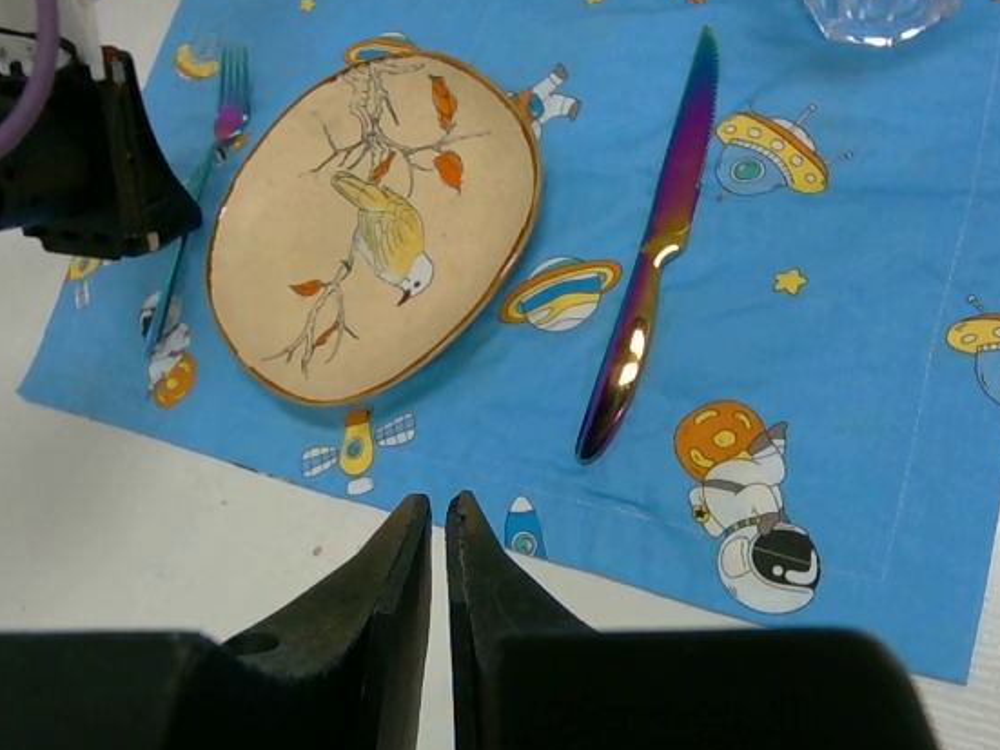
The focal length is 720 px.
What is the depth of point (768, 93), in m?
0.32
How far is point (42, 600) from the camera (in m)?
0.43
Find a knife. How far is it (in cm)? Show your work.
Location: (676, 193)
Edges: (596, 457), (718, 57)
Span in the image = √((718 - 596)² + (457 - 57)²) = 418 px
Physical span ≈ 19.6 cm
Distance from the camera = focal length · physical span / span in the image = 720 · 19.6 / 418 = 33.8 cm
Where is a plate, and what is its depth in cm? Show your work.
Location: (378, 215)
Edges: (245, 366), (494, 85)
Span in the image = √((494 - 245)² + (366 - 85)²) = 375 px
Physical span ≈ 19.3 cm
Distance from the camera = focal length · physical span / span in the image = 720 · 19.3 / 375 = 37.1 cm
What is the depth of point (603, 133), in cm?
34.7
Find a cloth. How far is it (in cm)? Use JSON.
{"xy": [801, 473], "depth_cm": 27.3}
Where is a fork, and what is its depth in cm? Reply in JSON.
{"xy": [233, 111], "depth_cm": 47.3}
